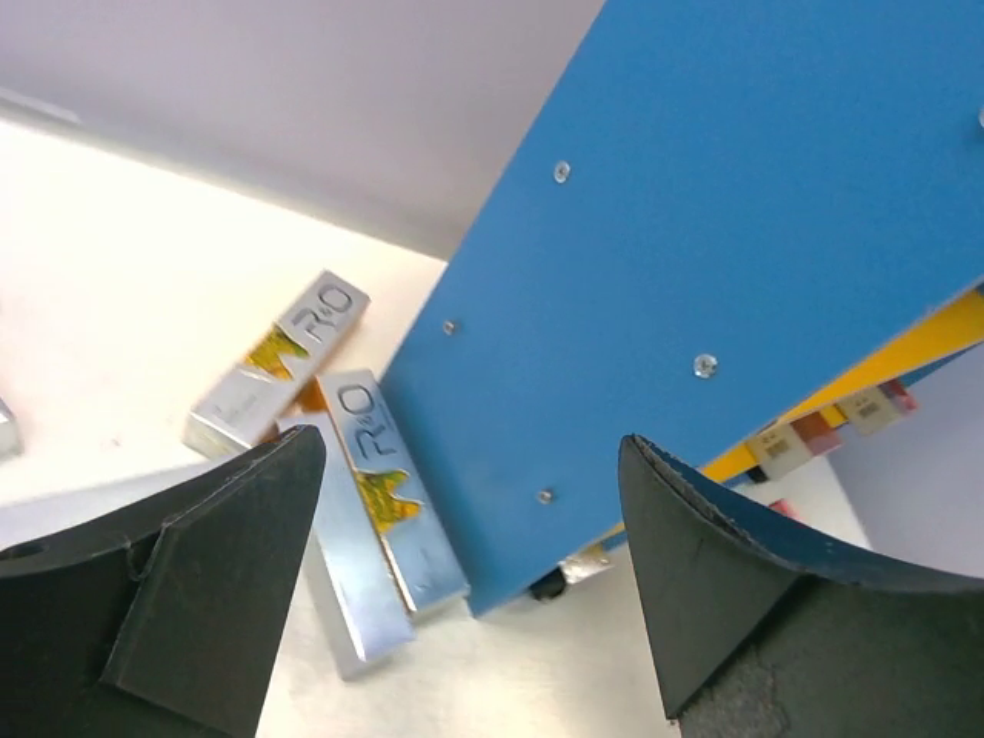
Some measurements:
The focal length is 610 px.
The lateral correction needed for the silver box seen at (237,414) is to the left.
